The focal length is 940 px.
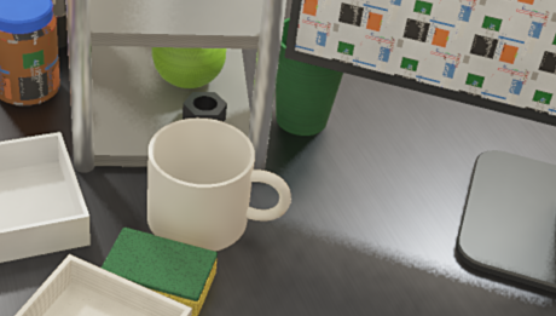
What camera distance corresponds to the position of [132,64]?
3.313ft

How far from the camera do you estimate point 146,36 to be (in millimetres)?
812

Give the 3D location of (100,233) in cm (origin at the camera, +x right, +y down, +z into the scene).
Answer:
(-15.8, 6.7, 83.4)

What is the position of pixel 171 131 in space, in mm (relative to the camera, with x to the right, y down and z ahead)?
(-95, -24, 838)

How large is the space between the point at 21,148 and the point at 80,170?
59 mm

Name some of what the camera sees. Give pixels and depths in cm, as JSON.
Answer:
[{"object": "tray", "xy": [10, 200], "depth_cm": 84.8}, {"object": "monitor", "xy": [548, 45], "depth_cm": 78.7}, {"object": "mug", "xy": [206, 164], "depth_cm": 87.8}]

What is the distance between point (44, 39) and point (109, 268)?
10.59 inches

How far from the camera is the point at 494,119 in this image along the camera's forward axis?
1.025 m

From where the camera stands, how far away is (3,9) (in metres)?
0.904

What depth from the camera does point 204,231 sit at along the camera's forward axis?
0.812 metres

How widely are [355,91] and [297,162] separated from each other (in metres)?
0.143

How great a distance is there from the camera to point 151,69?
1.007 metres

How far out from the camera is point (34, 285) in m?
0.779

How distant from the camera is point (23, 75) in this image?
0.927 meters
